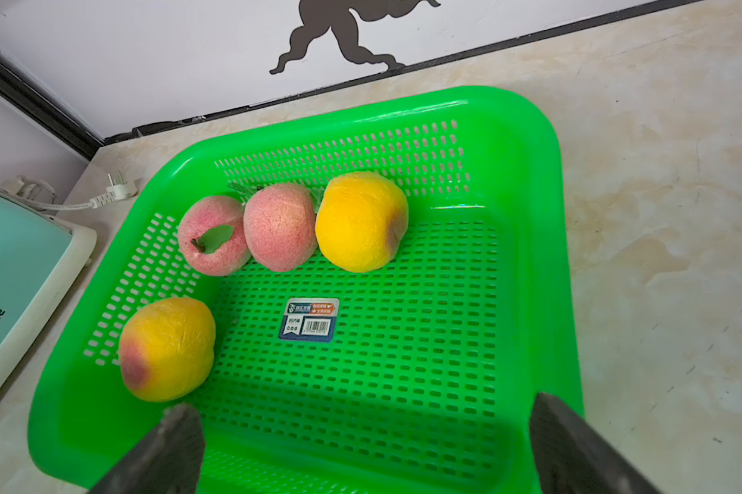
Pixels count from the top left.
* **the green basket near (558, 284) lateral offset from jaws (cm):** 9.2 right
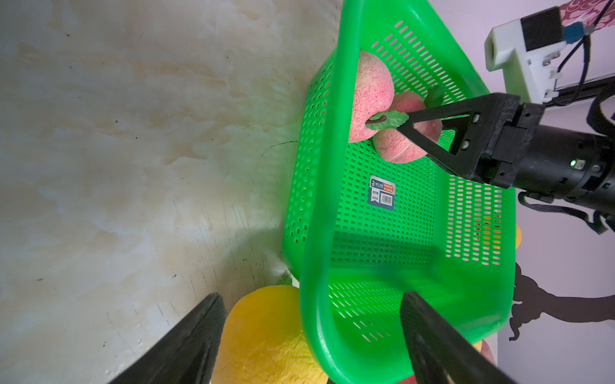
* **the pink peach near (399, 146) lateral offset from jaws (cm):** 9.8 right
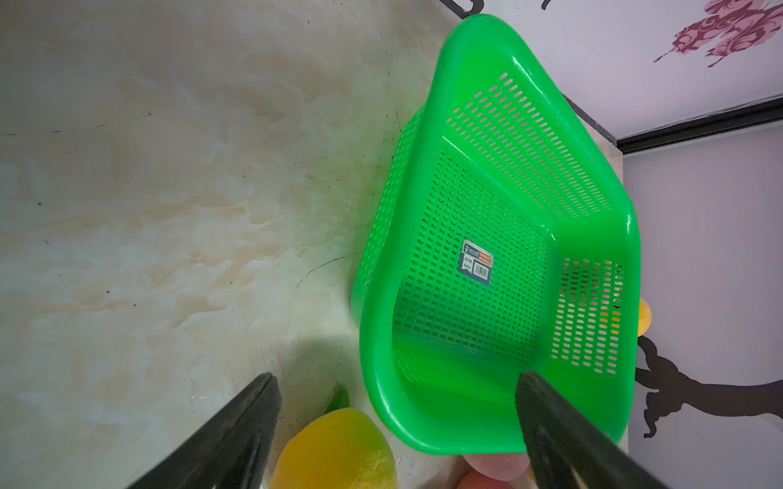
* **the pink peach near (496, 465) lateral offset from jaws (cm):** 8.9 right
